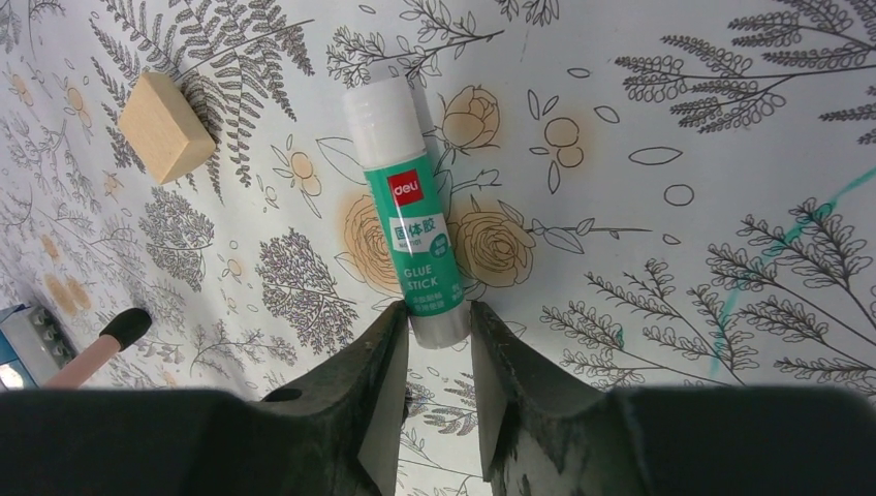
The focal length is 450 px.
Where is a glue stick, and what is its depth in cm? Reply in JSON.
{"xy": [378, 103], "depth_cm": 12.5}
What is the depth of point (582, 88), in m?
0.107
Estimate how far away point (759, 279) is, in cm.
10.5
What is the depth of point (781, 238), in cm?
9.9
